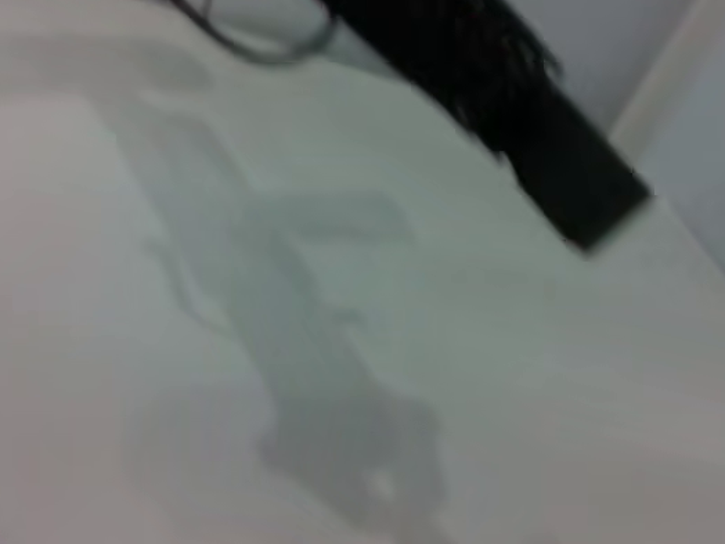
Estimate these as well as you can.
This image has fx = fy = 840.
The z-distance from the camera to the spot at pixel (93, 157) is 42.2 cm.
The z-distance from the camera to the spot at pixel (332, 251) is 44.6 cm.
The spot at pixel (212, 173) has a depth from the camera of 45.4 cm.
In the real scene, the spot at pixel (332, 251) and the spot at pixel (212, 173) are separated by 7.8 cm, point to point.
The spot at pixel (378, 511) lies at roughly 32.7 cm from the camera.
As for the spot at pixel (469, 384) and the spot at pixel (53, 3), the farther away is the spot at pixel (53, 3).
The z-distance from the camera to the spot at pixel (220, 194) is 44.3 cm.
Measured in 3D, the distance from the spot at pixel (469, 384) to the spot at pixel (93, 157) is 21.8 cm.
